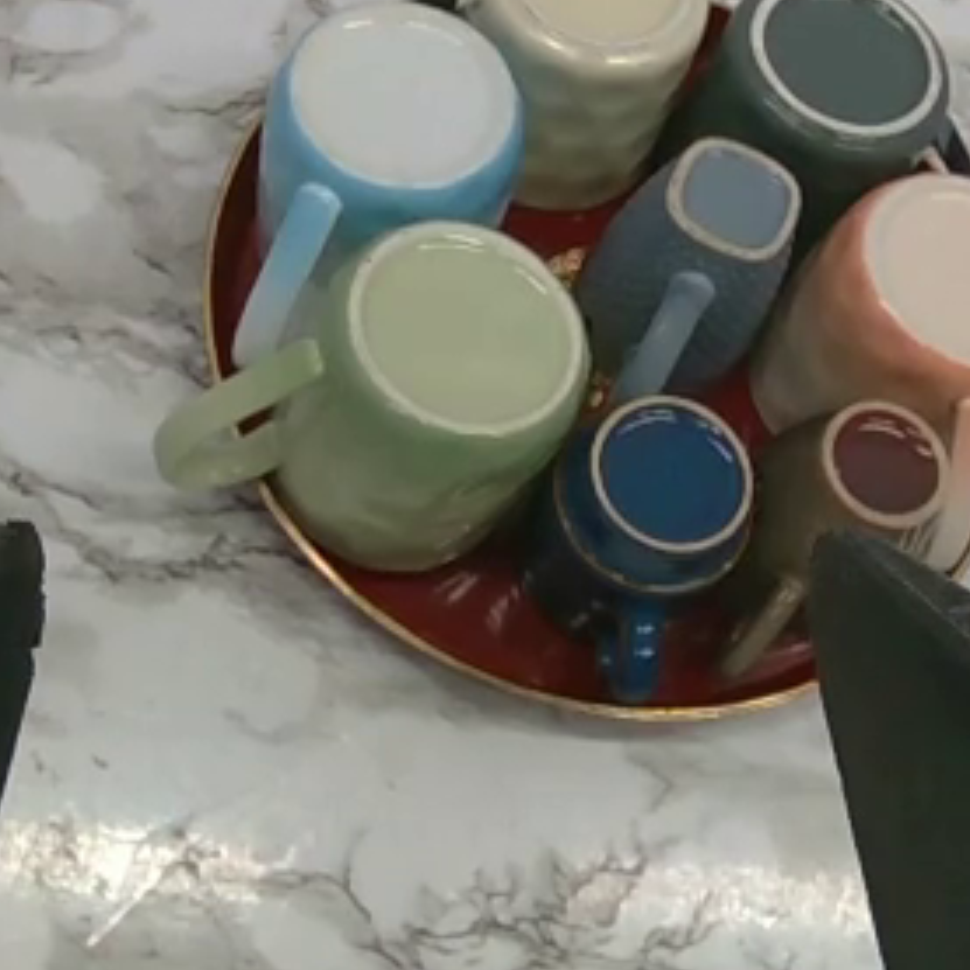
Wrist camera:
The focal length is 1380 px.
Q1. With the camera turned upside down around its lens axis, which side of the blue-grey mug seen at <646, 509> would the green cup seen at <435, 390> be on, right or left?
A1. right

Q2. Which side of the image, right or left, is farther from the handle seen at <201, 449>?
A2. right

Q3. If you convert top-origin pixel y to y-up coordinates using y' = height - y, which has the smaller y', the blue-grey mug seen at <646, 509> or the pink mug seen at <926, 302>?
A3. the blue-grey mug

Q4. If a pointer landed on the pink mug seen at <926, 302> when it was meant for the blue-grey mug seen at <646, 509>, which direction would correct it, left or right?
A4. left

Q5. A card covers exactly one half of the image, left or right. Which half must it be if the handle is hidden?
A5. left

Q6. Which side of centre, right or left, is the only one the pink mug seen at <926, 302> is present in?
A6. right

